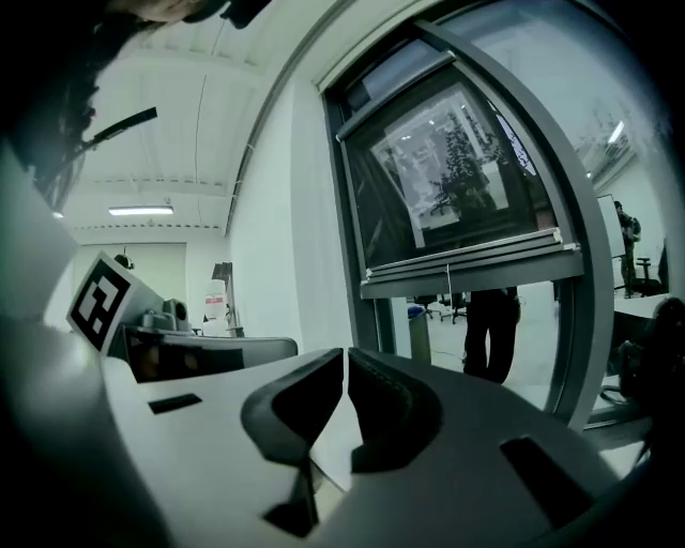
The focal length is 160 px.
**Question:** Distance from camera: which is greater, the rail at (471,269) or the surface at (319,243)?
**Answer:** The surface at (319,243)

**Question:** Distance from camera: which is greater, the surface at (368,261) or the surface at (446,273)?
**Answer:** The surface at (368,261)

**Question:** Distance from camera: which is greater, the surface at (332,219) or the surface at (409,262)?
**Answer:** The surface at (332,219)

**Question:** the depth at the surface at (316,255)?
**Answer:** 24.3 inches

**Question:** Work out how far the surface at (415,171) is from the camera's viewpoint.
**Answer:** 20.0 inches

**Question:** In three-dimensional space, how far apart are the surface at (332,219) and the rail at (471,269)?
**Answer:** 22.1 inches

